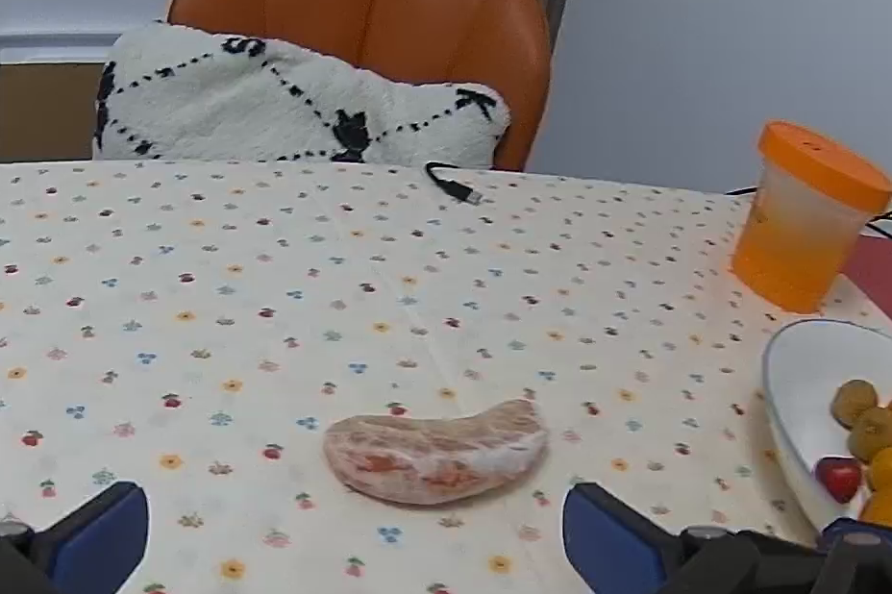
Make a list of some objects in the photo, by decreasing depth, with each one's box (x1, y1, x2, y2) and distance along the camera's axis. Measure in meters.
black and white blanket: [92, 23, 509, 168]; 0.742 m
red fruit: [814, 457, 862, 505]; 0.251 m

